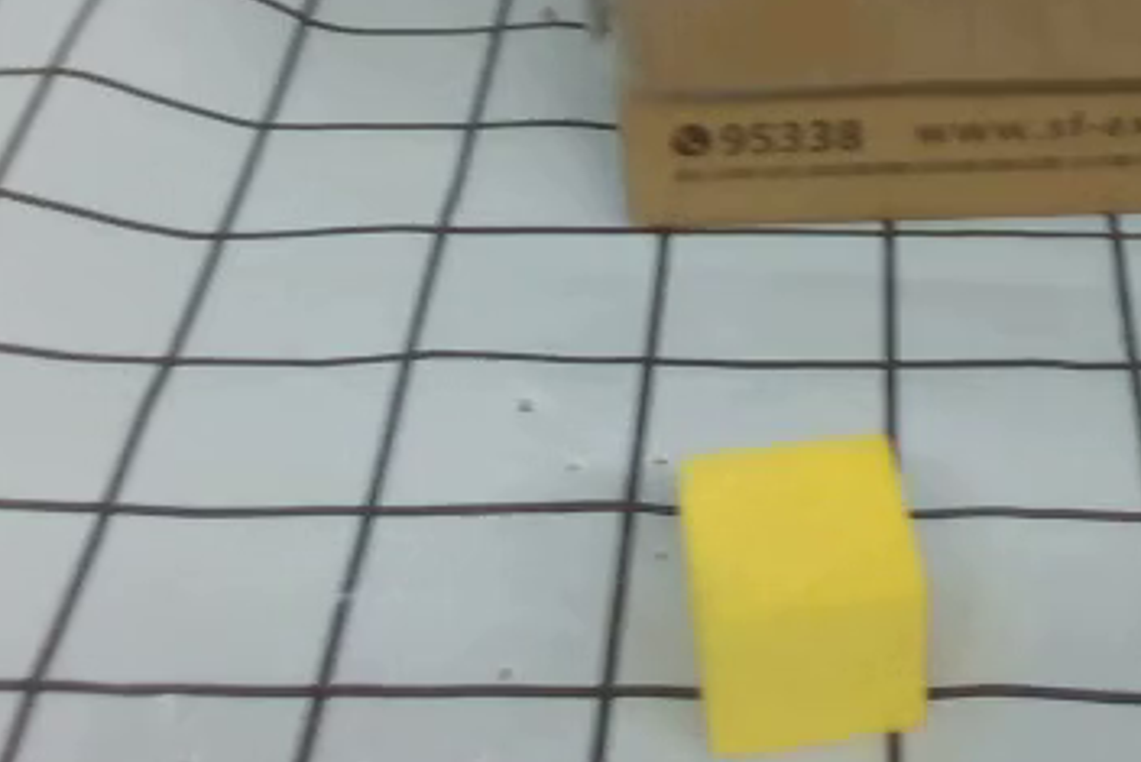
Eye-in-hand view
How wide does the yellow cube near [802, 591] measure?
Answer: 37 mm.
